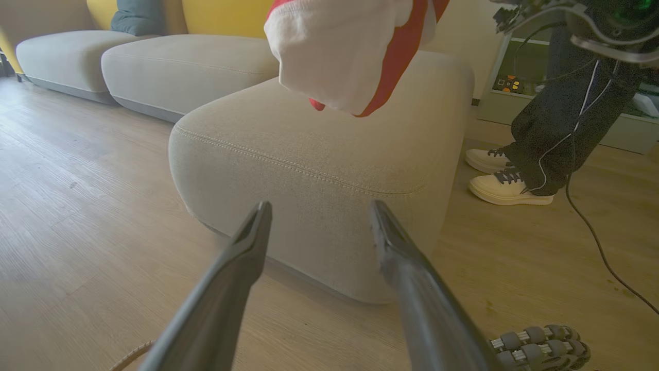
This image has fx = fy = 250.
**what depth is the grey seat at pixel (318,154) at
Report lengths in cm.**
The depth is 41 centimetres.

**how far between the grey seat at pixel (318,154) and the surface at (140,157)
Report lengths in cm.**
Just about 96 centimetres.

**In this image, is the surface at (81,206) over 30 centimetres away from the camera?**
yes

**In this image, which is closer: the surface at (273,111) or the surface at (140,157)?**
The surface at (273,111) sits closer.

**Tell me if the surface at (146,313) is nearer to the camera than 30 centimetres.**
no

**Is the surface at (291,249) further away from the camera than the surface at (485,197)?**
no

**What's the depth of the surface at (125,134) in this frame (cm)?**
Depth: 115 centimetres.

